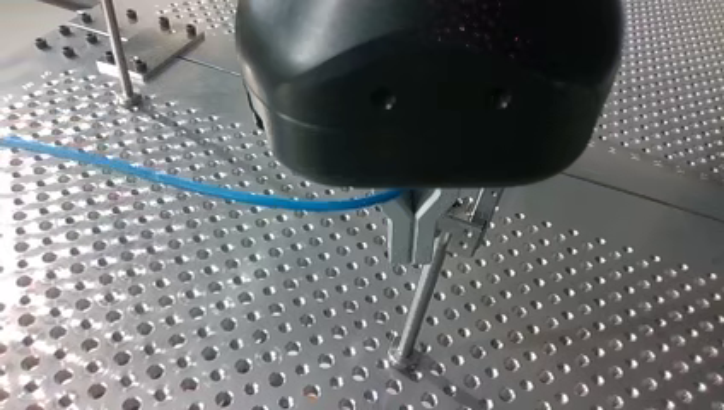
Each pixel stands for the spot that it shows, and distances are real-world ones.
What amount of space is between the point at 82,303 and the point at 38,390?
0.177 ft

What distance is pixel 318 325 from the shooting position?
0.304m

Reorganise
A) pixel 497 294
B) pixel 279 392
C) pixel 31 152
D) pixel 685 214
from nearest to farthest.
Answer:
pixel 279 392 < pixel 497 294 < pixel 31 152 < pixel 685 214

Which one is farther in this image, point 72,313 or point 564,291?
point 564,291

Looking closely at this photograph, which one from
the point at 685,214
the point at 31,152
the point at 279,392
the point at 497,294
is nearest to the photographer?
the point at 279,392

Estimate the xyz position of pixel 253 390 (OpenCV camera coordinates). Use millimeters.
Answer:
(-60, 90, 275)

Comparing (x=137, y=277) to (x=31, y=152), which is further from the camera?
(x=31, y=152)

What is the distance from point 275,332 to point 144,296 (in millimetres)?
80

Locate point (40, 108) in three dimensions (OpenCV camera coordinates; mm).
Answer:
(-259, -89, 411)

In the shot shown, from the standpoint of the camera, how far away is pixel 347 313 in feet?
1.023

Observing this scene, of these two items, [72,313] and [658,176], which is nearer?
[72,313]

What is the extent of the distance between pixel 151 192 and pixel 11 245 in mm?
88

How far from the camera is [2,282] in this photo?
0.973ft

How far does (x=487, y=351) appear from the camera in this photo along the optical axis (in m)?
0.306

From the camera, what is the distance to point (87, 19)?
517mm

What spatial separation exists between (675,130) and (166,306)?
0.482 meters

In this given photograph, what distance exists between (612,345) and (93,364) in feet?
0.987

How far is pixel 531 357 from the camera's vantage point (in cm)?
31.1

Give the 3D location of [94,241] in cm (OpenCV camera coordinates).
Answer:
(-17.1, 1.3, 32.5)

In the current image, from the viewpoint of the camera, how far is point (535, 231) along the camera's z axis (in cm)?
38.8

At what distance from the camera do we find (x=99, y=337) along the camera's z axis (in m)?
0.283

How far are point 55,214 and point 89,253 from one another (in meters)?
0.044

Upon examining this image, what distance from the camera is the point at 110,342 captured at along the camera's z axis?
0.281 meters
